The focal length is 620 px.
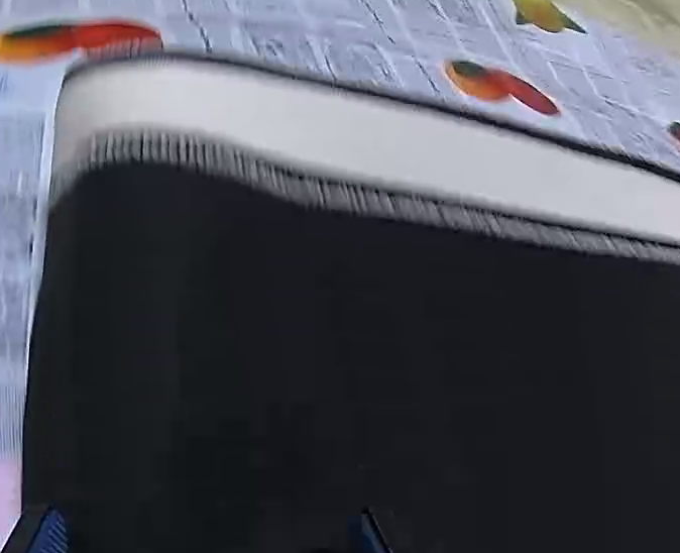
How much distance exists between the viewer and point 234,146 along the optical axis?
0.17 meters

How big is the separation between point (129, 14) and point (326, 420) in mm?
256

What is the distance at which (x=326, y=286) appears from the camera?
0.16 m

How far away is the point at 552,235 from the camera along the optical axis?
0.20 m

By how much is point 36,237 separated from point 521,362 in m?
0.16

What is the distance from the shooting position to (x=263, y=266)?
15.4cm

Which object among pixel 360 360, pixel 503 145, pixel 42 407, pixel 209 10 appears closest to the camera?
pixel 42 407

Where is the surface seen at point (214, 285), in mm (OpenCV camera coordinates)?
(-30, 2, 146)

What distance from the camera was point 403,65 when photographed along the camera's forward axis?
0.34 metres

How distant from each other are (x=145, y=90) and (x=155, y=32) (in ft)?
0.46

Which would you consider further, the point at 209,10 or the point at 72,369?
the point at 209,10

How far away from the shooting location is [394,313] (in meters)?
0.16

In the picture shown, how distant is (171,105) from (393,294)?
80 mm

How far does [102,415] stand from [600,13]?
0.70 m

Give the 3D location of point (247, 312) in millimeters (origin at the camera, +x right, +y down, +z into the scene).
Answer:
(-22, 8, 146)

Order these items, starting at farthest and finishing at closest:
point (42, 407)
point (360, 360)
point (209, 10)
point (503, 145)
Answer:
point (209, 10), point (503, 145), point (360, 360), point (42, 407)

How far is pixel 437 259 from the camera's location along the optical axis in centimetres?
17.7

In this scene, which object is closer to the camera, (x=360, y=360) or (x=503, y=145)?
(x=360, y=360)

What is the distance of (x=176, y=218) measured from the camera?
150mm

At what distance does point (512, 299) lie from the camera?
0.591 feet

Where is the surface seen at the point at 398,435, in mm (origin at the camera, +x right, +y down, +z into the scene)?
(15, 37, 145)

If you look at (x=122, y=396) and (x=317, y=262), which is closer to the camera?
(x=122, y=396)

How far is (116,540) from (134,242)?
2.76 inches
